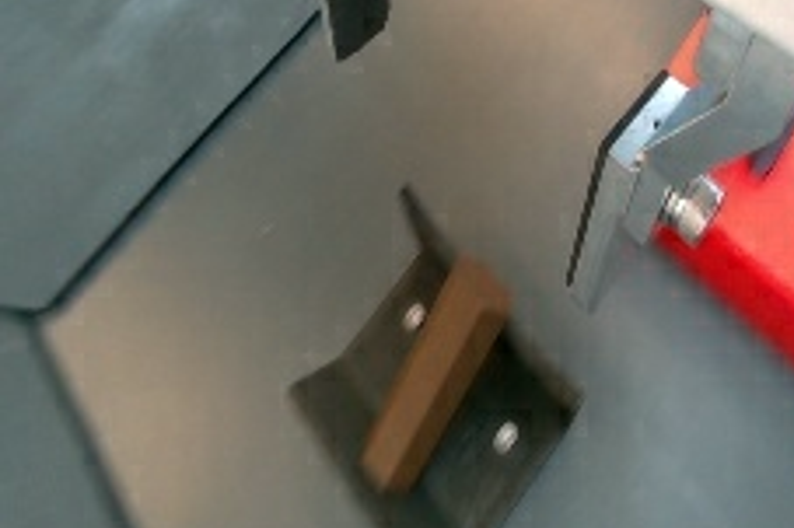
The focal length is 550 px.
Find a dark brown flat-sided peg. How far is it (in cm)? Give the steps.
Position in the image: (470, 312)
Edge pixels: (404, 364), (464, 393)
Size in pixels = √((464 − 404)² + (393 − 364)²) = 67 px
Physical size ≈ 3.2 cm
Depth = focal length × physical size / size in pixels = 550 × 3.2 / 67 = 26.3 cm
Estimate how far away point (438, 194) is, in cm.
36.3
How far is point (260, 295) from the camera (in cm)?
36.1
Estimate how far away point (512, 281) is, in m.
0.340
